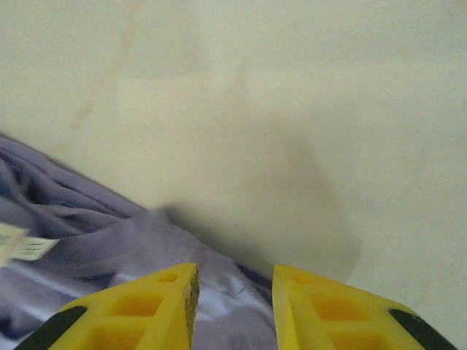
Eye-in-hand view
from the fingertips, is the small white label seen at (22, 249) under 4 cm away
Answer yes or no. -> No
